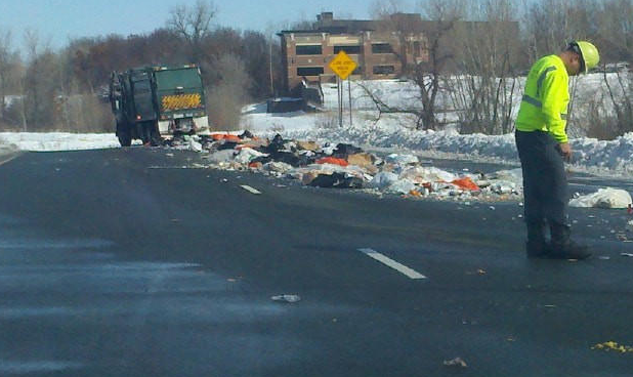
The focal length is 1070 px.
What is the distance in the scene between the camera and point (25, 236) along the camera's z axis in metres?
12.8

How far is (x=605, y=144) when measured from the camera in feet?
86.2

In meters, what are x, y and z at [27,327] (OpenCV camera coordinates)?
(-1.94, 0.93, 7.26)

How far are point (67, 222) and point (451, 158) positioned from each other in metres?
18.3

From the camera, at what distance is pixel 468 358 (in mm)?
6190

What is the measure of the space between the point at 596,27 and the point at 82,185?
30434 millimetres

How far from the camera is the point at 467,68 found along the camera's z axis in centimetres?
5025

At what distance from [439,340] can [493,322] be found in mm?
708

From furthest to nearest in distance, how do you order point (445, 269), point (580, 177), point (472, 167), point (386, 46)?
1. point (386, 46)
2. point (472, 167)
3. point (580, 177)
4. point (445, 269)

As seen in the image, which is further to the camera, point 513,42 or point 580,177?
point 513,42

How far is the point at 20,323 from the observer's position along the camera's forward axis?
740 cm

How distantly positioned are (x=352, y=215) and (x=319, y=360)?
861 centimetres

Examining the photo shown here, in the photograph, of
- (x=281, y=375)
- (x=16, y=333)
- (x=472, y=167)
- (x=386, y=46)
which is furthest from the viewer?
(x=386, y=46)

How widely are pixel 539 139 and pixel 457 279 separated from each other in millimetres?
1797

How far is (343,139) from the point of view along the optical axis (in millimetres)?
44858

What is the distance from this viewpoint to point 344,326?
23.3 ft

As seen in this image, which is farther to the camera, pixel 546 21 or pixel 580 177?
pixel 546 21

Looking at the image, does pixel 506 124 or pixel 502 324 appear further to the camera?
pixel 506 124

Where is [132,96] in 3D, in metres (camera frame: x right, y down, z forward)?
(-8.50, -4.24, 49.62)

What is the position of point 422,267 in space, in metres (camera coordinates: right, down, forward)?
(0.97, 0.72, 9.73)

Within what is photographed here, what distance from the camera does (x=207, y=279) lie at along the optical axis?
9241mm

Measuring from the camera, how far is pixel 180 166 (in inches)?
1128

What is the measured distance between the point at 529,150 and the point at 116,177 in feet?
49.0
